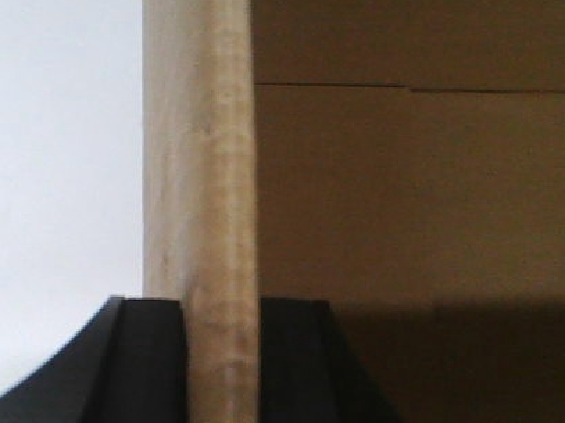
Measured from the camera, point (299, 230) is 35.0 cm away.
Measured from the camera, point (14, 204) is 45.5 cm away.
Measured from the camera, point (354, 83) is 37.2 cm away.
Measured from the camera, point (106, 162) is 51.1 cm away.
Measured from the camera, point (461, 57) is 36.5 cm away.
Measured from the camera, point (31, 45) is 55.4 cm away.
